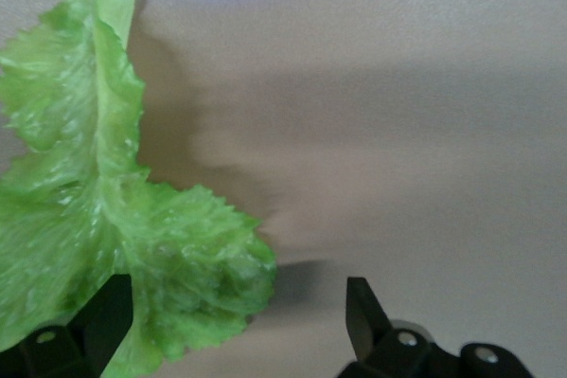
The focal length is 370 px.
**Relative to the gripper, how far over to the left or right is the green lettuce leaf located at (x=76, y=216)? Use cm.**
Left 6.1 cm.

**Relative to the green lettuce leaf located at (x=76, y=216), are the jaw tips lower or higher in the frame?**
Lower.

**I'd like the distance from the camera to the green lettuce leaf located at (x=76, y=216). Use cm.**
13.7 cm.

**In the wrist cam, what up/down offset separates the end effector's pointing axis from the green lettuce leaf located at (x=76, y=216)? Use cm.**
Up 3.8 cm.

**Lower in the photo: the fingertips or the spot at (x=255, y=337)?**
The spot at (x=255, y=337).

